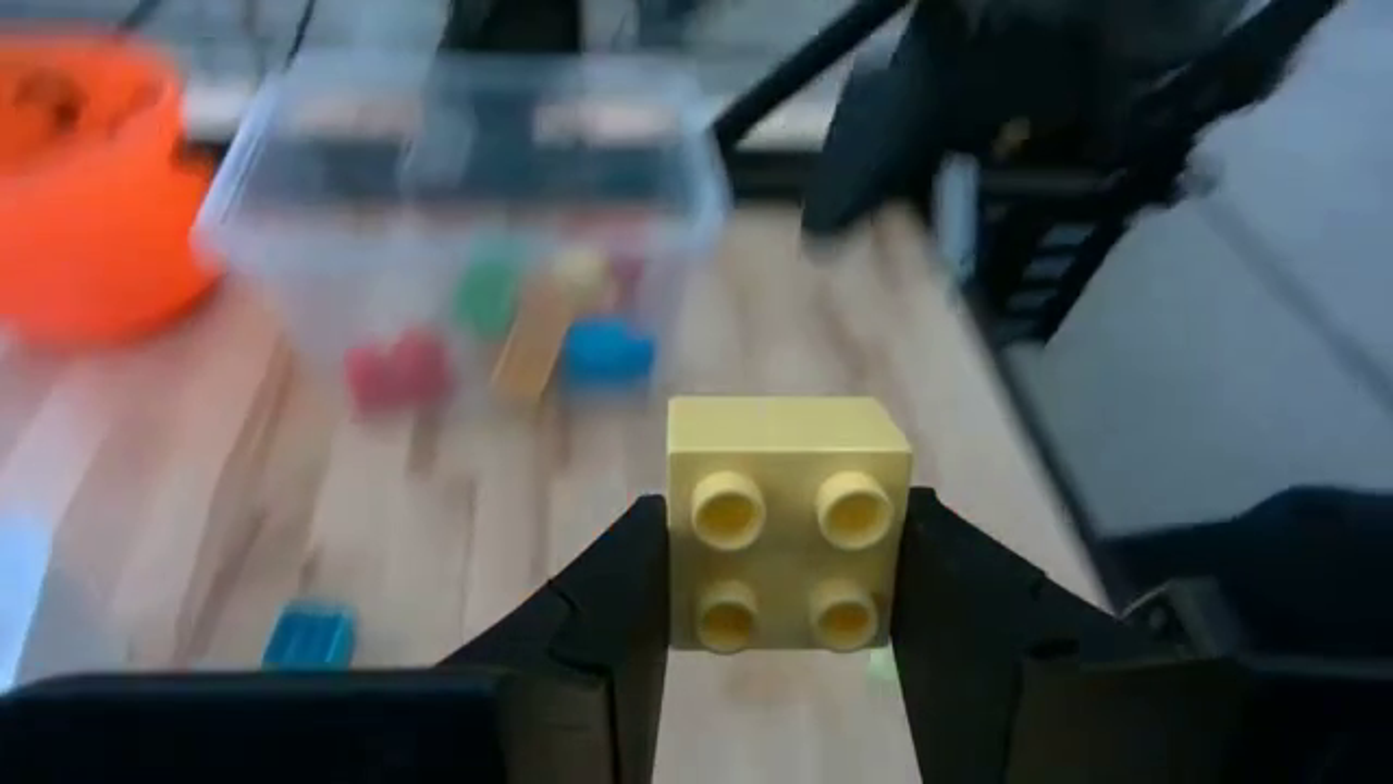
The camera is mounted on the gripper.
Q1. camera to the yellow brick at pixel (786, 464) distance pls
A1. Approximately 0.092 metres.

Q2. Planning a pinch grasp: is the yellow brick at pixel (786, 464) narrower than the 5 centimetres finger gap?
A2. yes

